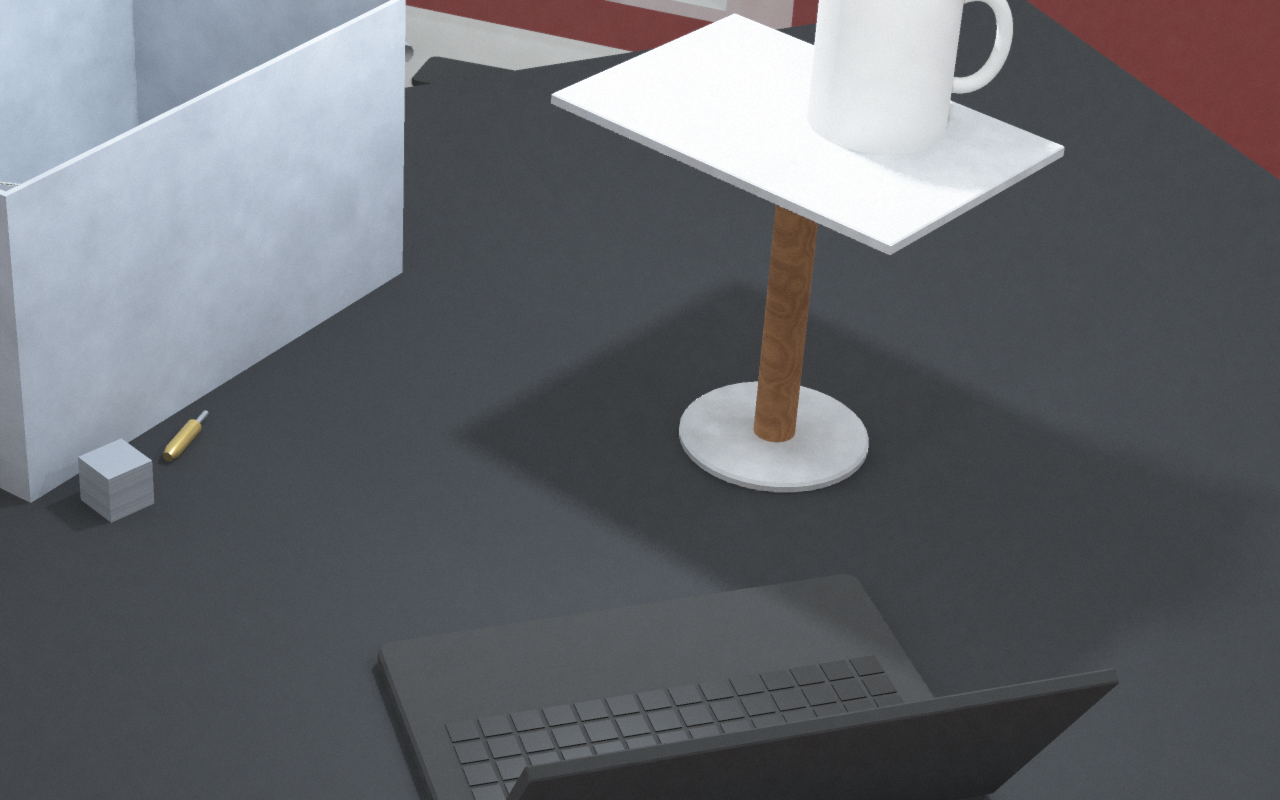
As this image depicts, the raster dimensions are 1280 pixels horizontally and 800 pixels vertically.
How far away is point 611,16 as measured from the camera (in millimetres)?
4358

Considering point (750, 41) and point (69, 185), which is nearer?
point (69, 185)

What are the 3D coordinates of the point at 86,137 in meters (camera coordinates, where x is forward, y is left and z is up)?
(1.965, 0.418, 0.198)

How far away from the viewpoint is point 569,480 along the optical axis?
170.6cm

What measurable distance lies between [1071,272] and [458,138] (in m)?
0.506

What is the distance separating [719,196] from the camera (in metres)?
2.052

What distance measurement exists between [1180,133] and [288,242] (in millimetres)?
817

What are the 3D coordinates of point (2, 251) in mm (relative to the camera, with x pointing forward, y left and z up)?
(1555, 381, 89)

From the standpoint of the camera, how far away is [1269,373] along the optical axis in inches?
73.77

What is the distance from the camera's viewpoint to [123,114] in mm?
1992

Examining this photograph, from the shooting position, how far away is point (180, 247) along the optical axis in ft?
5.538

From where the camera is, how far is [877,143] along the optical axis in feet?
5.225

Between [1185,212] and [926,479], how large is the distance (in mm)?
468

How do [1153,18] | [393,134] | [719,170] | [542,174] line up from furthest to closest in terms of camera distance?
[1153,18], [542,174], [393,134], [719,170]

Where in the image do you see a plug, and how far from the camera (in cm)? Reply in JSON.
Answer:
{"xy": [184, 437], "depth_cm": 170.5}

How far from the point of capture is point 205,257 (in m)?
1.714

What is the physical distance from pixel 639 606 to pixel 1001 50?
1.349 feet

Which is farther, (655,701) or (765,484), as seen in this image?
(765,484)
